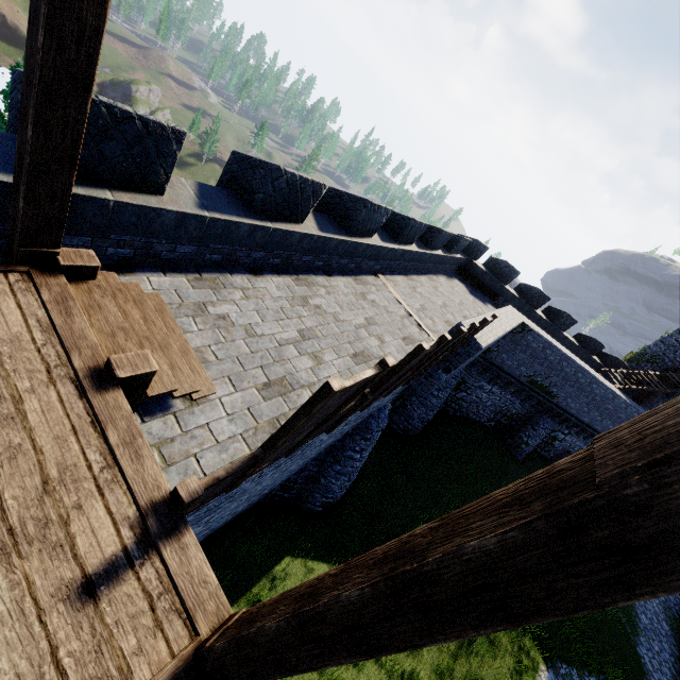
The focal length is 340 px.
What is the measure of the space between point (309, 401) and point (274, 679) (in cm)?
175

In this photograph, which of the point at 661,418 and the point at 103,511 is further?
the point at 103,511

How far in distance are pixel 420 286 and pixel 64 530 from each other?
12.5m

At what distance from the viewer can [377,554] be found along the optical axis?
1.54 meters

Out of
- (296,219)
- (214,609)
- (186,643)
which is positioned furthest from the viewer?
(296,219)

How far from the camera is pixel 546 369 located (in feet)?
59.7

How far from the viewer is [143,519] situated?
2572mm

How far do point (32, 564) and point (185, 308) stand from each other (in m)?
3.62

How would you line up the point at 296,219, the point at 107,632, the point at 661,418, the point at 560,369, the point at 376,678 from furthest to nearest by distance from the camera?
the point at 560,369
the point at 376,678
the point at 296,219
the point at 107,632
the point at 661,418

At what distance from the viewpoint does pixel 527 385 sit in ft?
62.1

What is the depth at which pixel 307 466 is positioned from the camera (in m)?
11.9

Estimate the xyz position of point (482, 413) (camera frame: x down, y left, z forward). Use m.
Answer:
(4.66, -9.01, 21.44)

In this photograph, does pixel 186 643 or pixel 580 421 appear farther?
pixel 580 421

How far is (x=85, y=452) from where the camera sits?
8.74ft

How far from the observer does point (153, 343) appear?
12.8ft

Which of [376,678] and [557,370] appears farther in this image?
[557,370]

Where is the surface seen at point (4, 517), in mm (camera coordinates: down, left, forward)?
(1143, 2153, 2184)

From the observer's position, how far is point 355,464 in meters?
12.0

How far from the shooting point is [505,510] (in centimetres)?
108

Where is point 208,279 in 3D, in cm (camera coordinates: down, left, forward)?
(-105, 229, 595)

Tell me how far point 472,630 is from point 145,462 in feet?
8.80

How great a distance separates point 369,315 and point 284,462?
4.32m

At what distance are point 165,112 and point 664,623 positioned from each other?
101 meters
